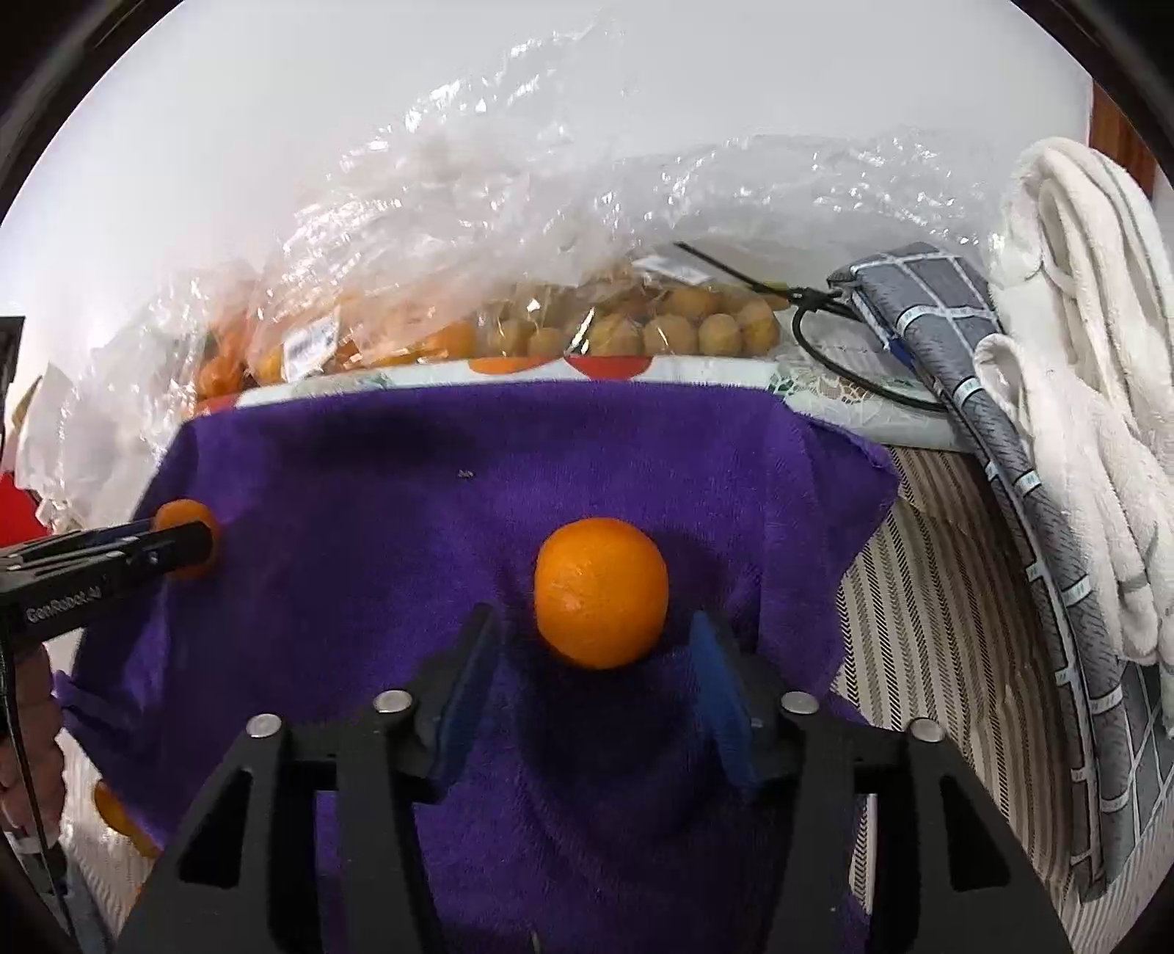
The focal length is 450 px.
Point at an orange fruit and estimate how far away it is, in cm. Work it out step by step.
Position in the image: (601, 577)
Opposite edges: (601, 517), (601, 668)
Size in the image = 668 − 517 = 151 px
Actual size ≈ 4.0 cm
Depth = focal length × actual size / size in the image = 450 × 4.0 / 151 = 11.9 cm
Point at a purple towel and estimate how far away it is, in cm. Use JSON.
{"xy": [593, 826], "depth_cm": 9.9}
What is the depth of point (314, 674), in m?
0.134
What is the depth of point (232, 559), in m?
0.169
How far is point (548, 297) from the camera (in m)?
0.211
